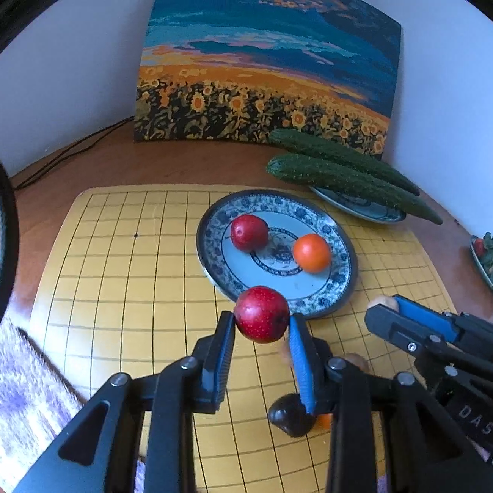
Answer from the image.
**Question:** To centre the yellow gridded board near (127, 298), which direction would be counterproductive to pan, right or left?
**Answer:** right

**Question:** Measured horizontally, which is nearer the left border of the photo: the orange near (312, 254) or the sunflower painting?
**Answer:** the sunflower painting

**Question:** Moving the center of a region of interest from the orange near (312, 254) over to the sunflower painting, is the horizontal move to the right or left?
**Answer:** left

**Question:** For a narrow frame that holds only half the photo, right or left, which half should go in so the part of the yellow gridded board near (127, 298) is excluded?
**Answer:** right

